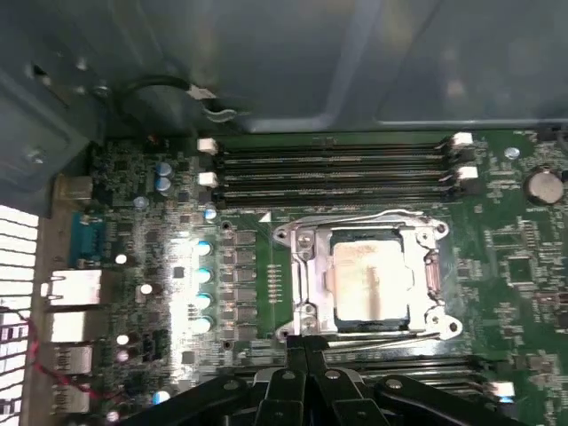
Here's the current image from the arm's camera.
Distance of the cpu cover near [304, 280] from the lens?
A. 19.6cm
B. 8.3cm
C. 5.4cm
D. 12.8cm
A

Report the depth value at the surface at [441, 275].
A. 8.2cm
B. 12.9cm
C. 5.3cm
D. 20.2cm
D

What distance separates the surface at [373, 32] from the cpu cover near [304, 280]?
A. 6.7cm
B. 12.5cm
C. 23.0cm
B

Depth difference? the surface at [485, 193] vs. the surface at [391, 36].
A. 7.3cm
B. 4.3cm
A

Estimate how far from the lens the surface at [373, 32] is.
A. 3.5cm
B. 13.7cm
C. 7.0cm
B

